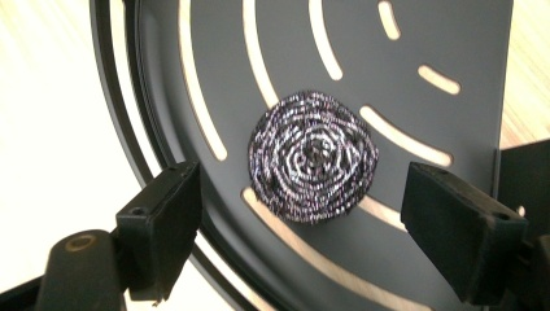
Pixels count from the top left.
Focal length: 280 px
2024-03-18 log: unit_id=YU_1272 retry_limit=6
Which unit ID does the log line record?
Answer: The unit ID is YU_1272.
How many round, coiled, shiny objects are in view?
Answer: There is one.
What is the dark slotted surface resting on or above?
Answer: It is above a pale, wood-like surface.
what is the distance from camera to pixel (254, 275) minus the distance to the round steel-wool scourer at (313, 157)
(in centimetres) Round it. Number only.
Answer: 3
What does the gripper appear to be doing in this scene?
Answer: It seems to be picking up or setting down a round scouring pad.
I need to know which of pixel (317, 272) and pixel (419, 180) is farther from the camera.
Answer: pixel (317, 272)
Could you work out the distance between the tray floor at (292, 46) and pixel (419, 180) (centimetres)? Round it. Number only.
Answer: 11
